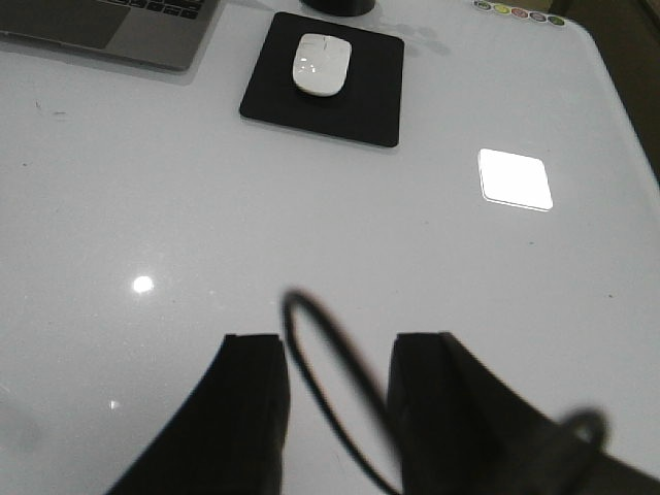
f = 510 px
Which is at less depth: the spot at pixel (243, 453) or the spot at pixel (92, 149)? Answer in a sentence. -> Between the spot at pixel (243, 453) and the spot at pixel (92, 149), the lens is nearest to the spot at pixel (243, 453).
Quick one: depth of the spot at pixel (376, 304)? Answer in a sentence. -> The camera depth at the spot at pixel (376, 304) is 39.7 centimetres.
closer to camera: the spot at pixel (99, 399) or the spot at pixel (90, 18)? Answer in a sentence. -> Out of the spot at pixel (99, 399) and the spot at pixel (90, 18), closest to the camera is the spot at pixel (99, 399).
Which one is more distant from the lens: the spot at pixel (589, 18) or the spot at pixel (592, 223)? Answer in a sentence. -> Comparing the spot at pixel (589, 18) with the spot at pixel (592, 223), the object at greater depth is the spot at pixel (589, 18).
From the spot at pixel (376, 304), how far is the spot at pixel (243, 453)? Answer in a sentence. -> The Euclidean distance from the spot at pixel (376, 304) to the spot at pixel (243, 453) measures 32.7 centimetres.
